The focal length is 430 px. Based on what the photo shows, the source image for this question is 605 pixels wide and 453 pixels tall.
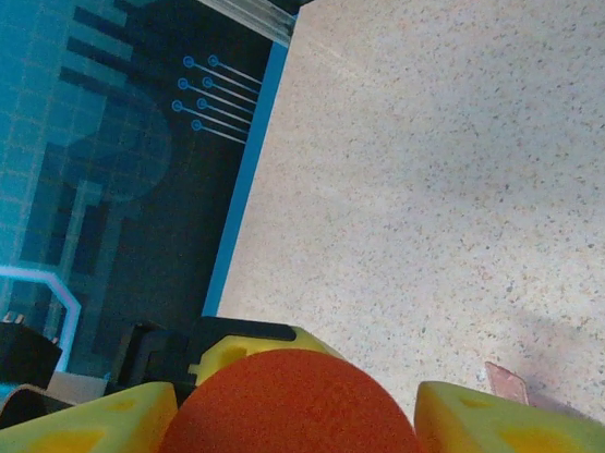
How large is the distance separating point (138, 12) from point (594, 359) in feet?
2.305

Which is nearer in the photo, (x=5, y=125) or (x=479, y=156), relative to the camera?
(x=479, y=156)

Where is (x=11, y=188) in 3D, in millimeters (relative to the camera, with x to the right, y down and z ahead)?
(-406, -53, 580)

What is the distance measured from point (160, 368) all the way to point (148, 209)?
581mm

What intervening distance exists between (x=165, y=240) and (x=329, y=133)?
338 mm

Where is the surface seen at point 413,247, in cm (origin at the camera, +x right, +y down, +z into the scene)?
(10.7, 2.1, 41.5)

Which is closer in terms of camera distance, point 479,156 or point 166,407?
point 166,407

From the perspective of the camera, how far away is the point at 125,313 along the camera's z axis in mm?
693

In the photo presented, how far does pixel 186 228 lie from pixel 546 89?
0.563 metres

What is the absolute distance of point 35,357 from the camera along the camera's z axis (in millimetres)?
118

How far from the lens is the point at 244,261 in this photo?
670 millimetres

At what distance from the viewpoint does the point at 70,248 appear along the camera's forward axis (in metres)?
0.632

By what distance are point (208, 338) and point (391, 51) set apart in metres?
0.449

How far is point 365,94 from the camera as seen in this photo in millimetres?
524

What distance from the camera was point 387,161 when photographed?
1.543ft

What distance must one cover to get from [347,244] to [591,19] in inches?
11.43

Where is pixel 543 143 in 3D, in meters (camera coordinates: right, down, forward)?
(0.188, -0.065, 0.339)

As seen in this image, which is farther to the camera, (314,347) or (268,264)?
(268,264)

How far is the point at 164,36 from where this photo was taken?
2.199 ft

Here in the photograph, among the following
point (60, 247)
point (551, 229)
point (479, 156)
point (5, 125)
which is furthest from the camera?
point (60, 247)

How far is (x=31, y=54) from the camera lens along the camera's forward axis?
57.5cm

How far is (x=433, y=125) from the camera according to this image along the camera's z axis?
430mm

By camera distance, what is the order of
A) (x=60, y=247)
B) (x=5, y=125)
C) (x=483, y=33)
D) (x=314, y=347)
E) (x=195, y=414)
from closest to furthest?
(x=195, y=414) → (x=314, y=347) → (x=483, y=33) → (x=5, y=125) → (x=60, y=247)
